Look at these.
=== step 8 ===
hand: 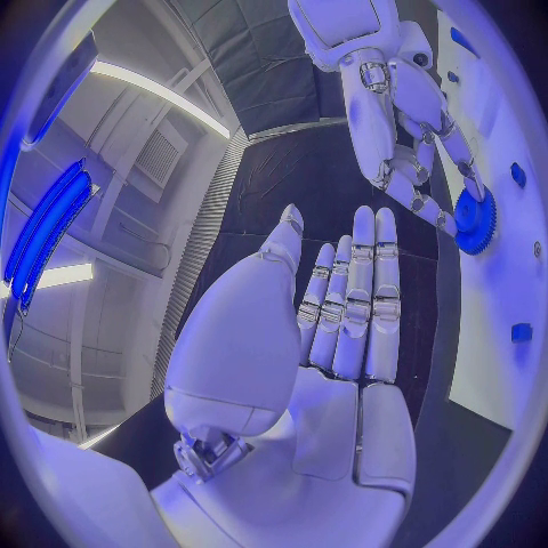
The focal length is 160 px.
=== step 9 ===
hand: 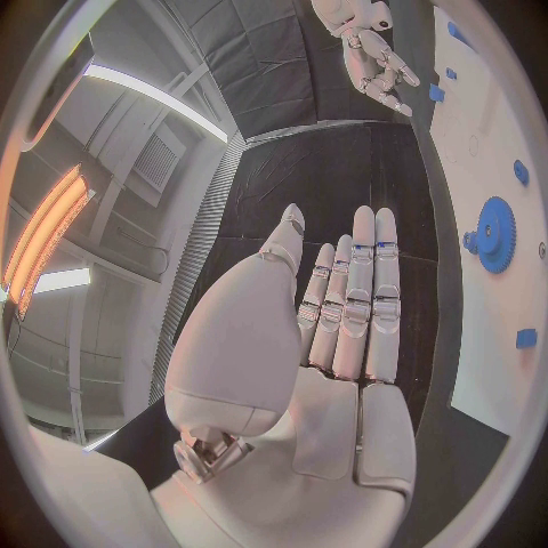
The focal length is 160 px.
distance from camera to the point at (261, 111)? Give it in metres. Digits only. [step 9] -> 0.947
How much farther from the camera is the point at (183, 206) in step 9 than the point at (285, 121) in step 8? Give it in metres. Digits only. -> 0.528
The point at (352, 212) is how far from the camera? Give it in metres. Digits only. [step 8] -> 0.688
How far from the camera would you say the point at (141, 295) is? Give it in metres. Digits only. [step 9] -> 1.267
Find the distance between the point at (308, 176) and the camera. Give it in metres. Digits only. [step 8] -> 0.865
